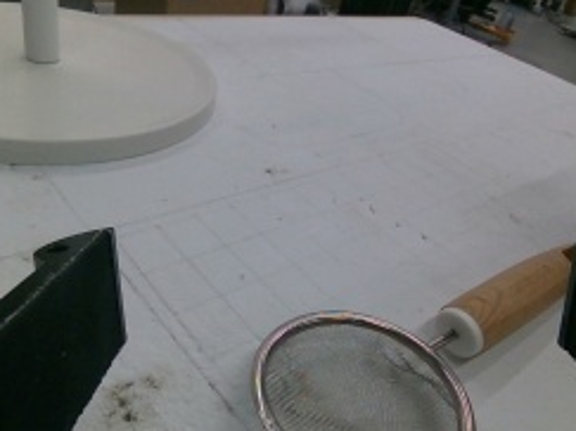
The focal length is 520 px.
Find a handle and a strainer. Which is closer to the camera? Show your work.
Handle: pixel (506, 301), depth ≈ 20.6 cm
Strainer: pixel (359, 394), depth ≈ 17.7 cm
Comparison: 17.7 < 20.6
Closer to the camera: strainer
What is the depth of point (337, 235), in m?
0.250
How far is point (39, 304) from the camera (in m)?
0.068
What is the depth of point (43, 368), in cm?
6.9
